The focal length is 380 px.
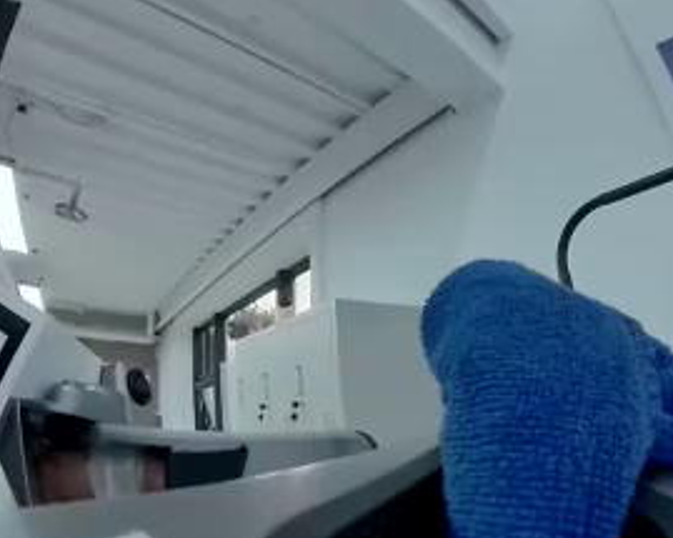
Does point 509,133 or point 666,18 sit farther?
point 509,133

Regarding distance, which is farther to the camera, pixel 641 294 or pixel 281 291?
pixel 281 291

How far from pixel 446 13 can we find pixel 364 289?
4.179 feet

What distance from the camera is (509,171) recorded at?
49.36 inches

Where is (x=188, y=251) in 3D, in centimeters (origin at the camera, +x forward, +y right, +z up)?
(373.6, -136.1, 14.9)

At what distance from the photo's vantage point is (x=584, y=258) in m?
0.97

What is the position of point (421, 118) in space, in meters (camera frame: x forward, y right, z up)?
(1.653, 0.350, 0.689)

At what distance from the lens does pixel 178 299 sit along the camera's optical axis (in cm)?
470.4

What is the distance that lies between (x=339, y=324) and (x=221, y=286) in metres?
2.87

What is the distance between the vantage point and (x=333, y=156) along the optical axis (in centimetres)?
217.3

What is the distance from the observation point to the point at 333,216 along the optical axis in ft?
7.36

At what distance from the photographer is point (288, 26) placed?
4.879ft

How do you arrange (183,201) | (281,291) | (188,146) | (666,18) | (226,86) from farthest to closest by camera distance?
(281,291) → (183,201) → (188,146) → (226,86) → (666,18)

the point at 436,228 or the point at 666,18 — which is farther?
the point at 436,228

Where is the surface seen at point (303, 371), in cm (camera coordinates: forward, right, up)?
(132.6, -11.7, -33.8)

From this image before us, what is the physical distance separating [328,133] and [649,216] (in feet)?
5.68

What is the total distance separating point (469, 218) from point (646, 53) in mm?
887

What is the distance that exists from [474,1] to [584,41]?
0.47 meters

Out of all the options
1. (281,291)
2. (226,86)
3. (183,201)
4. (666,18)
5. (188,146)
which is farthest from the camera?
(281,291)

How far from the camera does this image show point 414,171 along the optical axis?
1.71 meters

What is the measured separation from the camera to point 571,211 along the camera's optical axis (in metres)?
1.02

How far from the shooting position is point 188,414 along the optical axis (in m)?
5.15

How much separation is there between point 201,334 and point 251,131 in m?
3.69
